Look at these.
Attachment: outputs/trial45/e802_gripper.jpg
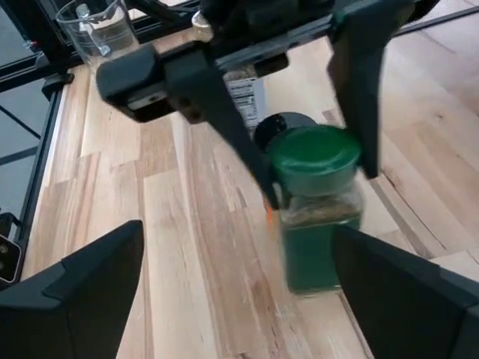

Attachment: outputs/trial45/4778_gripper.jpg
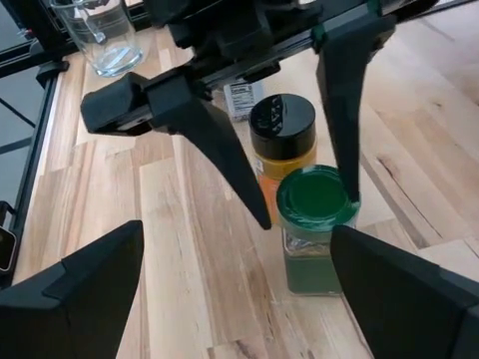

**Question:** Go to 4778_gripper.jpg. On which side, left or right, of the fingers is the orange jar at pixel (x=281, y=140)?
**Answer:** For the orange jar at pixel (x=281, y=140), it's right.

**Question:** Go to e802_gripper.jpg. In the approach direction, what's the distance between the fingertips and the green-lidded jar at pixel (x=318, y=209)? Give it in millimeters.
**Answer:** I'd say 51 millimetres.

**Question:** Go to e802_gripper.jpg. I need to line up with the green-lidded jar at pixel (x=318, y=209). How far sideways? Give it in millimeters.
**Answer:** It comes to 44 millimetres to the right.

